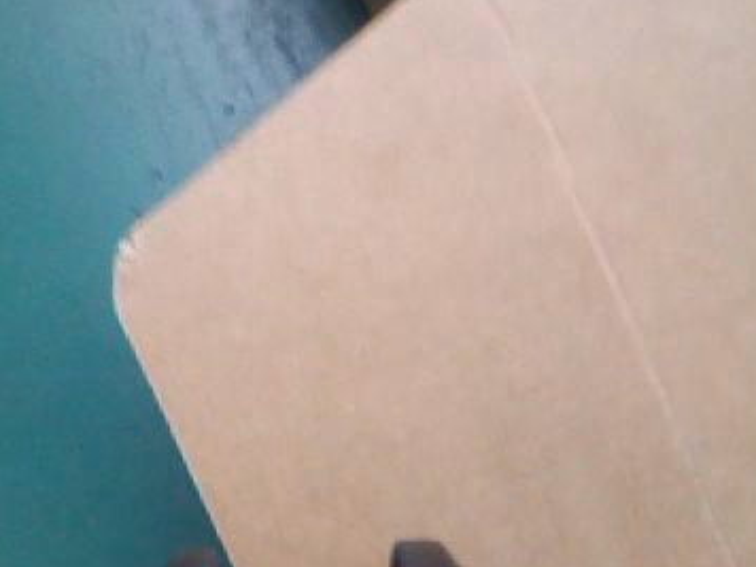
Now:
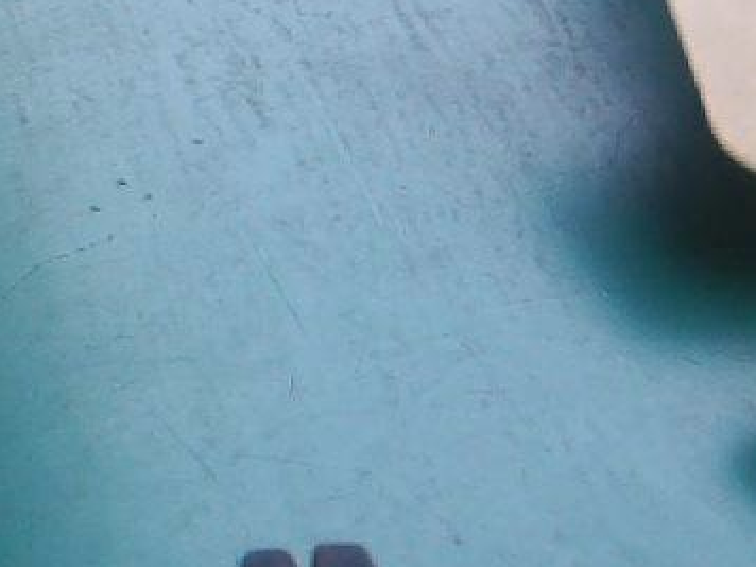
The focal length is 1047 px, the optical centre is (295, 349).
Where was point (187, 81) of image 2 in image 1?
[211, 44]
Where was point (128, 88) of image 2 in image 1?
[149, 64]
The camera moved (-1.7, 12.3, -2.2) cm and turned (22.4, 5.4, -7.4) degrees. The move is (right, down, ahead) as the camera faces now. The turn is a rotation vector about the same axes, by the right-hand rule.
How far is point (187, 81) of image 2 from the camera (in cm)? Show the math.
Match in image 1: (211, 44)
Lens distortion: small
With the camera's turn undone = (211, 44) rotated by (-22.4, -5.4, 7.4) degrees = (128, 446)
Shift in y = 446 - 81 = 365 px
Pixels from centre = 446 - 349 = 97 px
Depth = (focal length * move down - pixels from centre * move ahead) / shift = (1047 * 12.3 - 97 * (-2.2)) / 365 = (12878.1 - (-213.4)) / 365 = 13091.5 / 365 = 35.9 cm
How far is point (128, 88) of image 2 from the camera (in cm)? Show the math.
Match in image 1: (149, 64)
Lens distortion: small
With the camera's turn undone = (149, 64) rotated by (-22.4, -5.4, 7.4) degrees = (63, 456)
Shift in y = 456 - 88 = 368 px
Pixels from centre = 456 - 349 = 107 px
Depth = (focal length * move down - pixels from centre * move ahead) / shift = (1047 * 12.3 - 107 * (-2.2)) / 368 = (12878.1 - (-235.4)) / 368 = 13113.5 / 368 = 35.6 cm
